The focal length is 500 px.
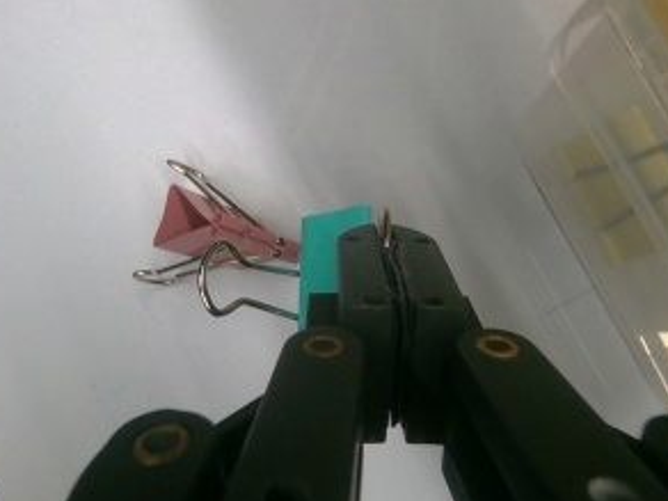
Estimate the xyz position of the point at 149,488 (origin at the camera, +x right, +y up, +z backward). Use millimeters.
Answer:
(-19, -24, -51)

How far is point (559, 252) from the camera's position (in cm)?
18.2

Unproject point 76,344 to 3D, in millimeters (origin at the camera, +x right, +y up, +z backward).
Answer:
(-97, -35, -187)

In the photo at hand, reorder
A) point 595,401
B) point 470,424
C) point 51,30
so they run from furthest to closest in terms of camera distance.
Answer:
1. point 51,30
2. point 595,401
3. point 470,424

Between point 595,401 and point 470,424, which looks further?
point 595,401

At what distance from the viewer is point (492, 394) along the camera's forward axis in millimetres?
62

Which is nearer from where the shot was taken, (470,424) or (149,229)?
(470,424)

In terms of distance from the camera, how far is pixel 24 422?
0.185 metres

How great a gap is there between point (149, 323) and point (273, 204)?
6.4cm

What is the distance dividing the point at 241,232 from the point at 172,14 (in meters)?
0.106

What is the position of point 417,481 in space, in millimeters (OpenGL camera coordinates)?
(30, -83, -178)

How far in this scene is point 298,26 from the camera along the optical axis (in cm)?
19.5

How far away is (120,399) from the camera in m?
0.185

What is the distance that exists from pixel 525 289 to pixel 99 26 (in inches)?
7.62

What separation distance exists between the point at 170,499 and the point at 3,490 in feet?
0.598

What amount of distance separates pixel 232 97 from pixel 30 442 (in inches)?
5.91

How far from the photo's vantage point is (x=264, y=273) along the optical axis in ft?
0.612

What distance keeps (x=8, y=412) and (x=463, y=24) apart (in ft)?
0.745

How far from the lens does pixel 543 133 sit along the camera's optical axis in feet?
0.611

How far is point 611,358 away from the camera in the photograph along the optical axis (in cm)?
17.8

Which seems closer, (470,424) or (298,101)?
(470,424)

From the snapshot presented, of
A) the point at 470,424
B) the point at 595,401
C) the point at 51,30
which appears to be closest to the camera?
the point at 470,424

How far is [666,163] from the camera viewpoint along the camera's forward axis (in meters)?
0.137
